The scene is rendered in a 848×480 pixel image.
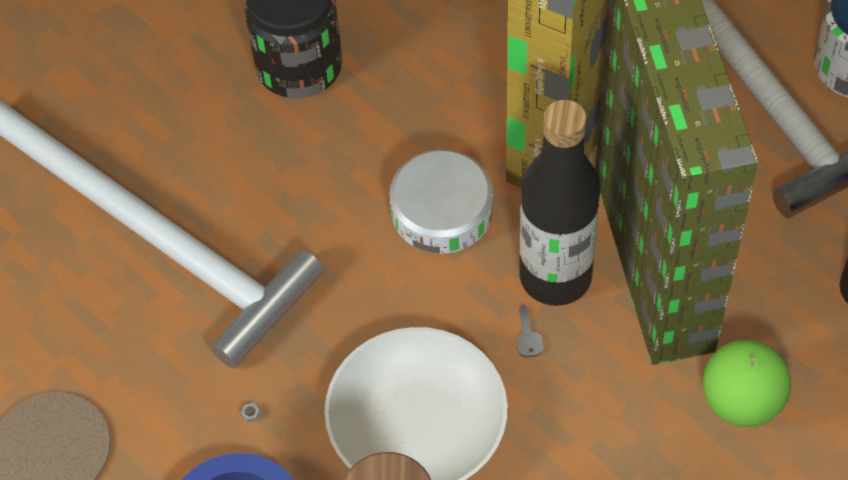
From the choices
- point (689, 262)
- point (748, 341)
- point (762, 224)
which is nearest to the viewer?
point (689, 262)

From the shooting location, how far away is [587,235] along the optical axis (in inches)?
57.49

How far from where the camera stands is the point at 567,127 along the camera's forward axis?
135.3 cm

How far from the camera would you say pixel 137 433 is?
149.7 centimetres

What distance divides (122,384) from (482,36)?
446 millimetres

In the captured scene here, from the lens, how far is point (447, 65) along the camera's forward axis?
1665 mm

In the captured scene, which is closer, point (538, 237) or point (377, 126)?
point (538, 237)

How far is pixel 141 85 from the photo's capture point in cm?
166.5

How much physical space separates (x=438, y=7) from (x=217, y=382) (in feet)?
1.344

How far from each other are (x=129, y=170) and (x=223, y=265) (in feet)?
0.469

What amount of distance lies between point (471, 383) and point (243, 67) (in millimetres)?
373

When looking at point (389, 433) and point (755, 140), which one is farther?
point (755, 140)

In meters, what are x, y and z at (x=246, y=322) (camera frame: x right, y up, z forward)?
(-0.142, -0.066, 1.514)

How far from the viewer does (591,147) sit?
1.604 m

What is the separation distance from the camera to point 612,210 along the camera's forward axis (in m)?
1.551

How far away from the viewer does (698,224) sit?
52.26 inches

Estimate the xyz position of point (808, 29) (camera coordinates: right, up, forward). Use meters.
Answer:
(0.339, 0.186, 1.672)
